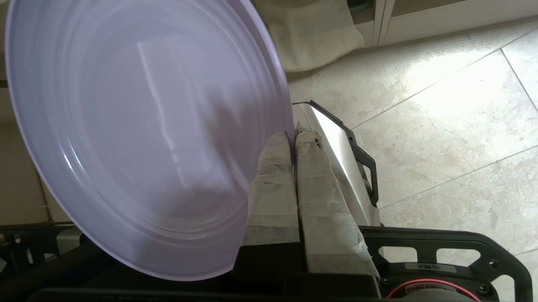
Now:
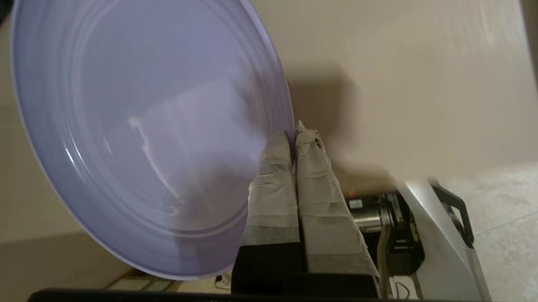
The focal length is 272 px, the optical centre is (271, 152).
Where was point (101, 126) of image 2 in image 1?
out of view
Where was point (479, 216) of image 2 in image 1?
[389, 189]
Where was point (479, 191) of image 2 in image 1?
[392, 164]
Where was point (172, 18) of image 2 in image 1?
out of view
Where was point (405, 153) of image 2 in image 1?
out of view
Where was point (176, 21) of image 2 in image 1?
out of view
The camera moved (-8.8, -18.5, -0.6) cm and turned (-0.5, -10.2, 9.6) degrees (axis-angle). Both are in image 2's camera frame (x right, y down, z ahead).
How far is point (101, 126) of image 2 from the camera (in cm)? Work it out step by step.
Match in image 1: out of view, so can't triangulate
Depth by eye ~ 19.9 cm
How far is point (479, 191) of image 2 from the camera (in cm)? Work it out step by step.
Match in image 1: (392, 164)
Lens distortion: small
Corrected for the turn = (392, 164) rotated by (0.5, 10.2, -9.6) degrees = (456, 136)
Parallax in y = 136 - 191 = -55 px
Pixels from centre = 136 - 152 = -16 px
Depth = (focal length * move down - pixels from centre * move ahead) / parallax = (272 * (-18.5) - (-16) * (-0.6)) / (-55) = (-5032 - 9.6) / (-55) = -5041.6 / (-55) = 91.7 cm
